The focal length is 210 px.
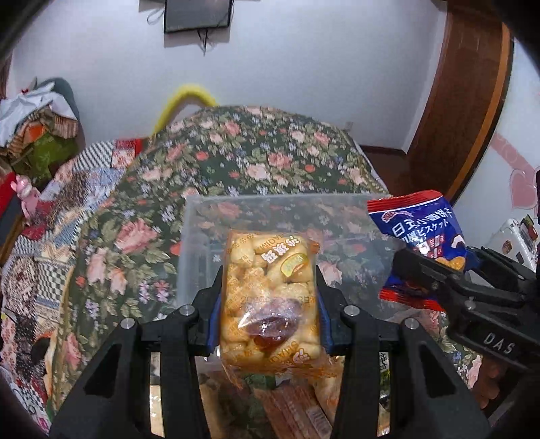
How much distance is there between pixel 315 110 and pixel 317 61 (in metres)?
0.41

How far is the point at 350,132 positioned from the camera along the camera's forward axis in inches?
65.28

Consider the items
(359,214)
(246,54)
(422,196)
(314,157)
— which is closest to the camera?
(422,196)

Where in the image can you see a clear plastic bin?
(202, 216)

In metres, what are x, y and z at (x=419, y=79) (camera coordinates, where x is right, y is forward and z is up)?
(1.427, 1.268, 1.336)

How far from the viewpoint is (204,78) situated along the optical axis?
107.0cm

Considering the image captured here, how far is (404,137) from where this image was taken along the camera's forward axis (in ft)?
5.91

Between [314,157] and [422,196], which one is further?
[314,157]

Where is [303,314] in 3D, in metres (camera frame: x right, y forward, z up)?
(0.014, 0.083, -0.042)

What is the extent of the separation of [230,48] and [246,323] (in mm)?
1433

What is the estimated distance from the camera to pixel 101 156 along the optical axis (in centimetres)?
62.0

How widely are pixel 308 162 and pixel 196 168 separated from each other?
27.8cm

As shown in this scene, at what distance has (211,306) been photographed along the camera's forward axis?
0.269ft

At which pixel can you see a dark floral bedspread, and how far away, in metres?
(263,152), 0.505 metres

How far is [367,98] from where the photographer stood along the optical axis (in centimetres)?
140.9

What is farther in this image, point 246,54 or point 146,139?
point 246,54

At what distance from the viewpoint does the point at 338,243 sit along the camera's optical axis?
0.904 ft

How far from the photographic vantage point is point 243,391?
0.467 ft

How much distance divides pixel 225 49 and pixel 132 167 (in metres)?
1.06

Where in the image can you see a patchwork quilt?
[50,216]
